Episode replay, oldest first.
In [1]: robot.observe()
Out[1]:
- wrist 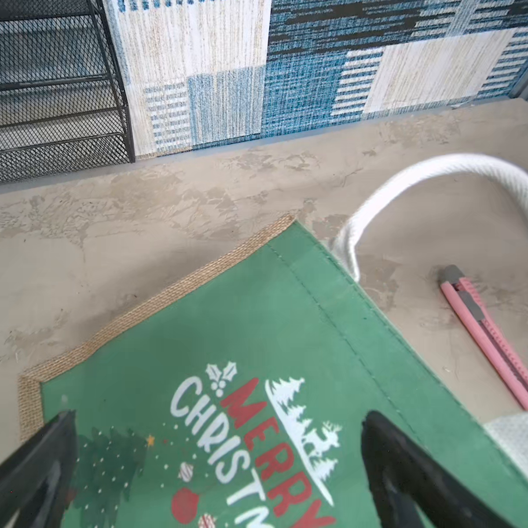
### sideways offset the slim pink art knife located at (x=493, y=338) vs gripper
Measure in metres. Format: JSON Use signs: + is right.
{"right_m": 0.298}

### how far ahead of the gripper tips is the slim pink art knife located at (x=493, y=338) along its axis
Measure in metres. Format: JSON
{"result_m": 0.186}

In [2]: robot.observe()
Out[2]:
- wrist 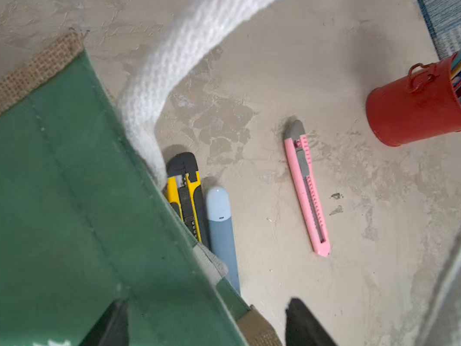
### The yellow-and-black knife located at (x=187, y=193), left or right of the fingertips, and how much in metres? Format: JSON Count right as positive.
{"right_m": -0.022}

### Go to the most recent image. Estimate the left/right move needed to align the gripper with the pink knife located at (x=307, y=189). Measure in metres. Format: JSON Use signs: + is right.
{"right_m": 0.125}

